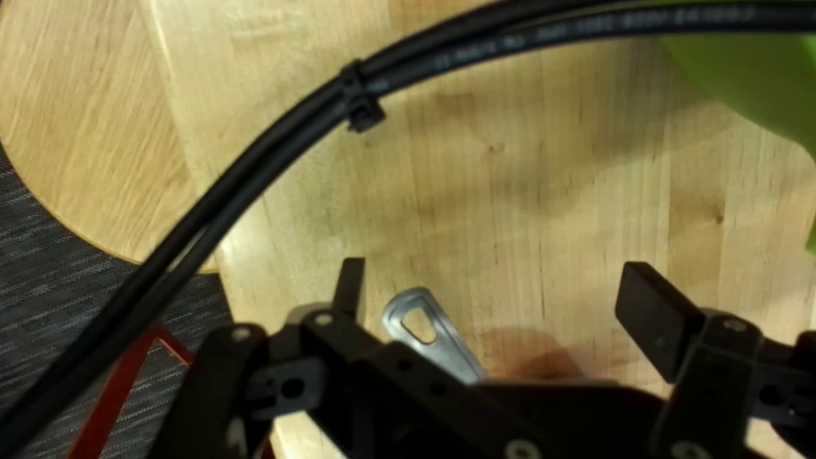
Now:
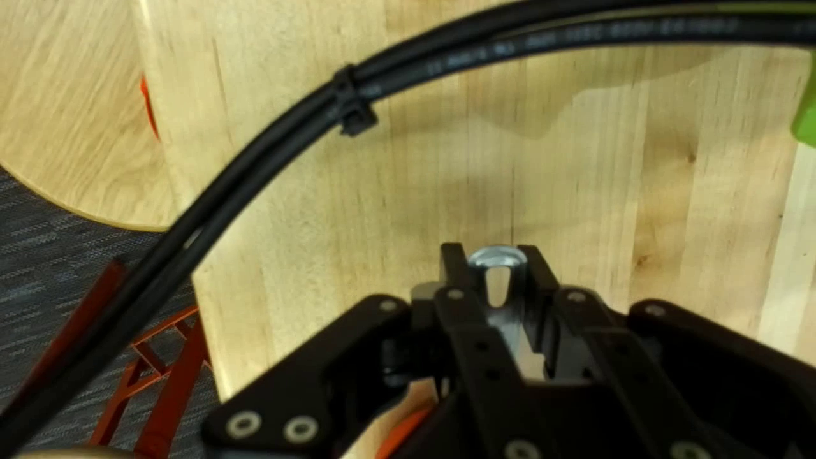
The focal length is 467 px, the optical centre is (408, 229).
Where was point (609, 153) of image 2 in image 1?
[634, 223]
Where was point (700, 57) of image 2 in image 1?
[721, 125]
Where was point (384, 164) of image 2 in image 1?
[416, 254]
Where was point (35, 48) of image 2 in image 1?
[85, 115]
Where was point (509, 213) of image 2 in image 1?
[539, 287]
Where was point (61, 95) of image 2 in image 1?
[111, 156]
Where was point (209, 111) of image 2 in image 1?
[255, 225]
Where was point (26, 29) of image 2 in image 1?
[76, 100]
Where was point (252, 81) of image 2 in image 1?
[291, 194]
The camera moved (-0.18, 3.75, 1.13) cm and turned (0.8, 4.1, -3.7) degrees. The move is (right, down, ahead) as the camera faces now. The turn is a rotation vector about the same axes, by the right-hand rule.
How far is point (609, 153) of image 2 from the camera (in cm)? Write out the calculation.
Match in image 1: (634, 223)
Lens distortion: small
Without the rotation = (634, 223) rotated by (-0.8, -4.1, 3.7) degrees = (594, 243)
Disparity in y = 243 - 153 = 90 px
Pixels from centre = 243 - 229 = 14 px
Depth = (focal length * move down - pixels from centre * move ahead) / disparity = (467 * 3.75 - 14 * 1.13) / 90 = (1751.25 - 15.82) / 90 = 1735.43 / 90 = 19.3 cm
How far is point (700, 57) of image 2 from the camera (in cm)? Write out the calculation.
Match in image 1: (721, 125)
Lens distortion: small
Without the rotation = (721, 125) rotated by (-0.8, -4.1, 3.7) degrees = (679, 155)
Disparity in y = 155 - 57 = 98 px
Pixels from centre = 155 - 229 = -74 px
Depth = (focal length * move down - pixels from centre * move ahead) / disparity = (467 * 3.75 - (-74) * 1.13) / 98 = (1751.25 - (-83.62)) / 98 = 1834.87 / 98 = 18.7 cm
